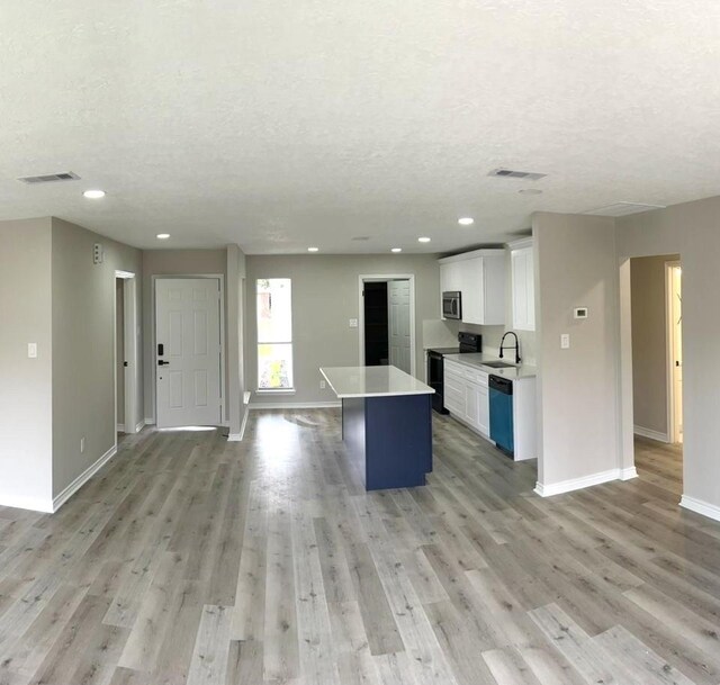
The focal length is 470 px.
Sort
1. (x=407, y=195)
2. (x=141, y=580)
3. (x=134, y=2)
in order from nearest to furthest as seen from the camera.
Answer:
(x=134, y=2), (x=141, y=580), (x=407, y=195)

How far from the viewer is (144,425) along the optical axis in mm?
6293

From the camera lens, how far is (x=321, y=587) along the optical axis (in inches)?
104

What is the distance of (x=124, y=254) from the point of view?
551 centimetres

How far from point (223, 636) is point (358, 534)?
1211mm

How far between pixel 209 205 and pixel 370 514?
2.62m

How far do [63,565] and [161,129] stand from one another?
2628 mm

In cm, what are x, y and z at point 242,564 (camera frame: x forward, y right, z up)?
(291, -72, -136)

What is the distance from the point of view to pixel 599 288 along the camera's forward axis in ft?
13.5

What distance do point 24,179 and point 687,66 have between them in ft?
10.6

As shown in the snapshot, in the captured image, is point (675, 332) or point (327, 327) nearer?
point (675, 332)

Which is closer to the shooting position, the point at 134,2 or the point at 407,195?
the point at 134,2

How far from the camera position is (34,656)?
2137 millimetres

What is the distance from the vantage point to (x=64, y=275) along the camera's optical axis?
156 inches

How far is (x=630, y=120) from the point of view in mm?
2014

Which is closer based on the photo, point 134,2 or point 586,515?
point 134,2

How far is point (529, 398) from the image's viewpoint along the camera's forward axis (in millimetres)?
4684

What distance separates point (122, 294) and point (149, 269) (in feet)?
1.53

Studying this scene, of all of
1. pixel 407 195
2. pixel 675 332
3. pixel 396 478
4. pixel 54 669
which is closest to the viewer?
pixel 54 669

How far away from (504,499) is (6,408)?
4103mm

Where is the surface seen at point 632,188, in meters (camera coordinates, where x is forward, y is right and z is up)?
(3.14, 1.81, 1.02)

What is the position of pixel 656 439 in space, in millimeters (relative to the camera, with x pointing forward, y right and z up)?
(5367, 3361, -1097)

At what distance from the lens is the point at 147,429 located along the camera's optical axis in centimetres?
618
